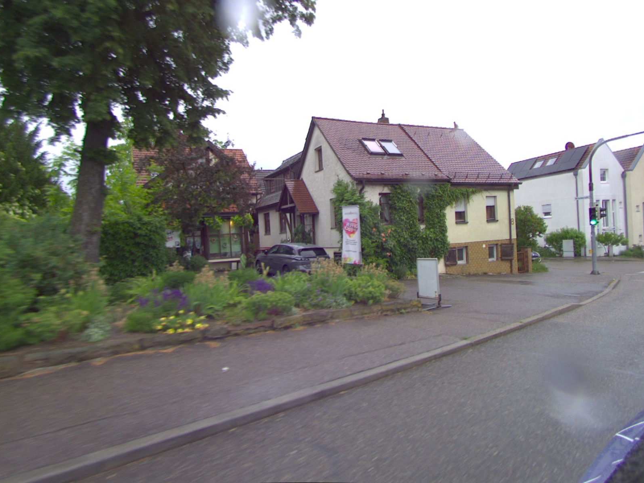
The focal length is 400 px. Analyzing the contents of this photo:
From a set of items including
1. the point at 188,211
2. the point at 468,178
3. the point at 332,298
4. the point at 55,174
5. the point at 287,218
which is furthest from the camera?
the point at 287,218

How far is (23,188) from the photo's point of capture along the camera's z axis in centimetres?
1727

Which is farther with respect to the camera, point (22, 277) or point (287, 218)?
point (287, 218)

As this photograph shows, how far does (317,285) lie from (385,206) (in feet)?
34.4

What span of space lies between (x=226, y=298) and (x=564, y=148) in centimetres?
4303

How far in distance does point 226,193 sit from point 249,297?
21.6ft

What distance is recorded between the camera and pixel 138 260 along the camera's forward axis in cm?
1184

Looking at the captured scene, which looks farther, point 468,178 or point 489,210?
point 489,210

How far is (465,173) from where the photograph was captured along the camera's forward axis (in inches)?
752

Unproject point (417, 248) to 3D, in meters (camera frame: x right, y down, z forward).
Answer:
(4.06, 0.26, 17.12)

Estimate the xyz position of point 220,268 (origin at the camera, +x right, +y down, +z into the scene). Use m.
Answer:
(-5.11, 1.30, 19.93)

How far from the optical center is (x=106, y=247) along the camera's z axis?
11420 mm

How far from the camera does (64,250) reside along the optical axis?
616 centimetres

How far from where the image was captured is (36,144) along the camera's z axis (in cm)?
1885

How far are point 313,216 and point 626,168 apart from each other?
33546mm

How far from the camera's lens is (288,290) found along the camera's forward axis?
7471 mm

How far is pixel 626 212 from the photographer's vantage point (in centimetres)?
3735

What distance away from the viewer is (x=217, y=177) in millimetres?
13026

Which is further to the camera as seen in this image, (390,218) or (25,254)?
(390,218)

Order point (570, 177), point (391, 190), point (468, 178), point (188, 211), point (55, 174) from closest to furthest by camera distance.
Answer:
1. point (55, 174)
2. point (188, 211)
3. point (391, 190)
4. point (468, 178)
5. point (570, 177)

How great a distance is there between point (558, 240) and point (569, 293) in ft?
93.5

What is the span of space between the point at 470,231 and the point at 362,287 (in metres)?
13.3

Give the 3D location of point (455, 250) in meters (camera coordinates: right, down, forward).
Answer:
(6.09, 0.40, 18.58)
